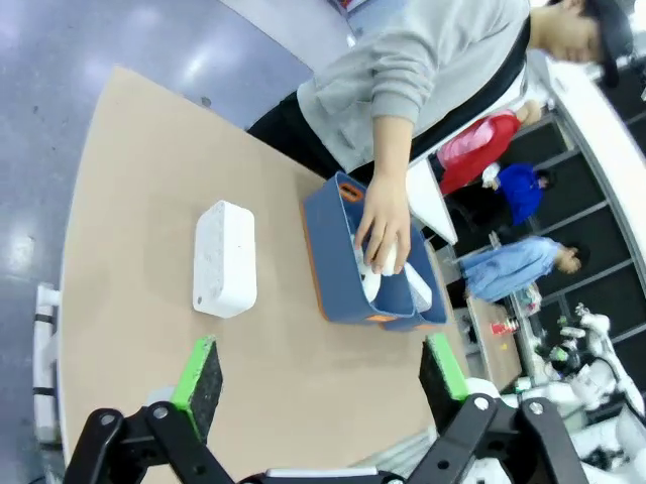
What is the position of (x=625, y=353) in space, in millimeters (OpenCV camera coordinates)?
(3487, 1223, 3038)

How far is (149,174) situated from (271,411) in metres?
0.35

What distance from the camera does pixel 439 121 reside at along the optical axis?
790mm

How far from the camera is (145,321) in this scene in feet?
1.18

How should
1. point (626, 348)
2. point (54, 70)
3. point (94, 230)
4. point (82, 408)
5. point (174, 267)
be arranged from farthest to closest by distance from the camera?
point (626, 348)
point (54, 70)
point (174, 267)
point (94, 230)
point (82, 408)

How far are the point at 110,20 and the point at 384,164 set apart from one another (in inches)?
74.55

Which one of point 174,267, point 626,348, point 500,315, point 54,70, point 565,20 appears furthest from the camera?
point 626,348

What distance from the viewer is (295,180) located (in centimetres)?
72.3

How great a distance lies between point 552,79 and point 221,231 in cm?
582.9

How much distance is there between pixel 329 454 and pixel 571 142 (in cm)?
520.2

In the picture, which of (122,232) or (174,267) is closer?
(122,232)

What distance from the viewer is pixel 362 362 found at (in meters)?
0.66

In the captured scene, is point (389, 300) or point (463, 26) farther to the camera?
point (389, 300)

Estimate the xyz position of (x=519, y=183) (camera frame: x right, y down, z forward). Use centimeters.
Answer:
(189.1, -62.0, 313.6)

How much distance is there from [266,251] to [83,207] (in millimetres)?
292

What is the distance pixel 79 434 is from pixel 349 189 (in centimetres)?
63.9

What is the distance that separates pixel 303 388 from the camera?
0.51 metres

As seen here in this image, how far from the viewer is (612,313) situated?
10.752 feet

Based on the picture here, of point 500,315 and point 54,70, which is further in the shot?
point 500,315

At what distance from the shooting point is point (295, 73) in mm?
3093

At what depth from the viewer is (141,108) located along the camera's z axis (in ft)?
1.50

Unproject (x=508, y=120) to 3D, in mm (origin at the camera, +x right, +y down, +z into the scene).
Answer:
(1379, -945, 2368)

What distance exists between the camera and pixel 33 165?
0.99m
